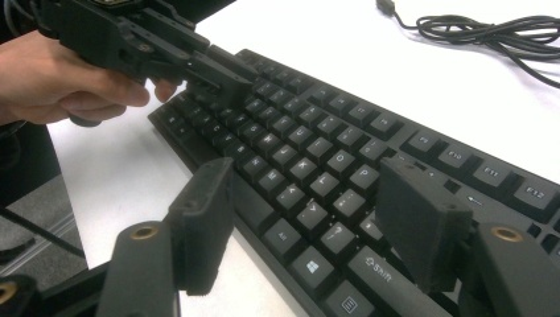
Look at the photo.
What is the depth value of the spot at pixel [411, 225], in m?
Roughly 0.080 metres from the viewpoint.

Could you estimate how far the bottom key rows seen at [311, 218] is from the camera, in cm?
Depth: 15.8 centimetres.

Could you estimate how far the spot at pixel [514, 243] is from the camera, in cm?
It's 6.1 centimetres away.

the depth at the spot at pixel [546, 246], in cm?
That's 12.2 centimetres.

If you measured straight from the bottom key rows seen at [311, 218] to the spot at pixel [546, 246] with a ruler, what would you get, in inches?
Estimated: 4.1 inches.

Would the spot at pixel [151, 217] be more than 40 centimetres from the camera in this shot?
No

